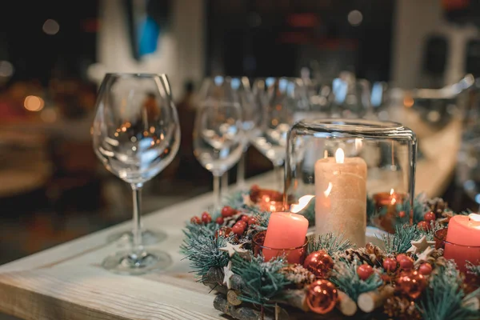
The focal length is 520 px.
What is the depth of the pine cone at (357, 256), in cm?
50.9
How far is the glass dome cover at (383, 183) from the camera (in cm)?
62.8
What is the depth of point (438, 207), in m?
0.68
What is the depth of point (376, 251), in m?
0.52
